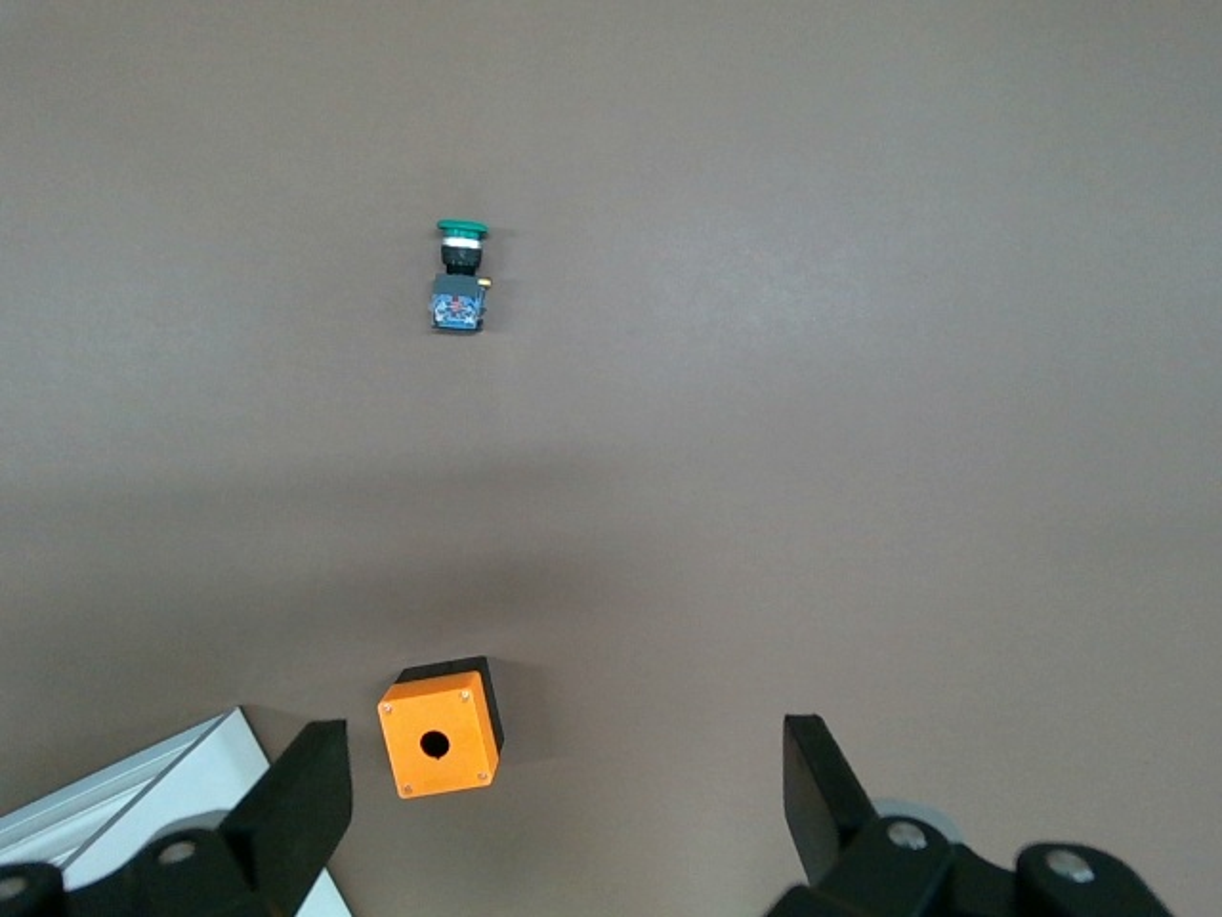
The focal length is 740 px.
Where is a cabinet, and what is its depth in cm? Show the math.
Position in the image: (440, 725)
Opposite edges: (385, 738), (496, 720)
Apparent span = √((496 - 385)² + (738 - 720)²) = 112 px
Actual span ≈ 8.2 cm
Distance from the camera = focal length · actual span / apparent span = 740 · 8.2 / 112 = 54.2 cm
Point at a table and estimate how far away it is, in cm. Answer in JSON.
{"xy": [568, 791], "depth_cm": 61.8}
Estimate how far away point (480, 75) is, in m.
0.536
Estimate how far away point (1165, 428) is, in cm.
56.5
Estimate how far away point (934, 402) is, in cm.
56.6
